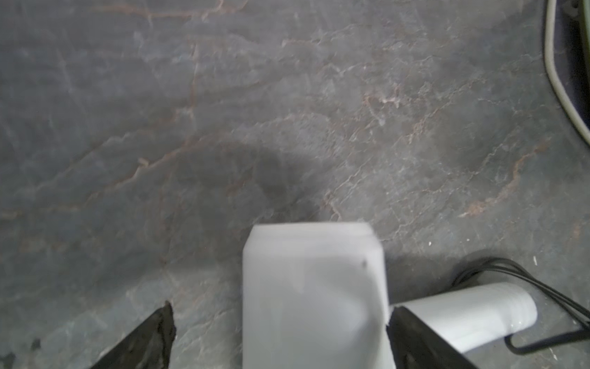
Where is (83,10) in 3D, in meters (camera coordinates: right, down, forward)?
(-0.127, -0.098, 0.132)

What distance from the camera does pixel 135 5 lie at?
0.14 metres

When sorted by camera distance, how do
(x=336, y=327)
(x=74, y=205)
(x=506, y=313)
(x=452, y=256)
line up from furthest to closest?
(x=452, y=256), (x=506, y=313), (x=74, y=205), (x=336, y=327)

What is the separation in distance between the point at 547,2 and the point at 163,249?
52.3 centimetres

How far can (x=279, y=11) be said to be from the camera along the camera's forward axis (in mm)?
182

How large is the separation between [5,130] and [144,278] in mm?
103

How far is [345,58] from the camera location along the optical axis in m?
0.20

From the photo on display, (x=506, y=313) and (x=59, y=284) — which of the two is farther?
(x=506, y=313)

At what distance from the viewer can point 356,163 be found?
0.19 meters

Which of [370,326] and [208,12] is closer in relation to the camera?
[370,326]

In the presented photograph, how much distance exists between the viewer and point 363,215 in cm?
18.9

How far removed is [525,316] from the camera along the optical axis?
19.7 centimetres

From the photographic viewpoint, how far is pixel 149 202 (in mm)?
134

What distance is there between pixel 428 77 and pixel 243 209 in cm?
21.3

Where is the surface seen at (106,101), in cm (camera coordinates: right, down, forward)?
(-11.2, -4.6, 13.2)

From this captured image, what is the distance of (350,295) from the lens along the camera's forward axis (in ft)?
0.33

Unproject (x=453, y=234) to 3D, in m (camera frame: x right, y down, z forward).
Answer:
(0.143, 0.043, 0.223)

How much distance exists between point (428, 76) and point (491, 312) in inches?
7.61

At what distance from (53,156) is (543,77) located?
0.49 metres

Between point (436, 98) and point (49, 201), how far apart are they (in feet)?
1.00

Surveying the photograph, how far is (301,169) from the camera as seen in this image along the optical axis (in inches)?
6.84

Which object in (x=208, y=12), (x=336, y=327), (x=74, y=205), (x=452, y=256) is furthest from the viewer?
(x=452, y=256)
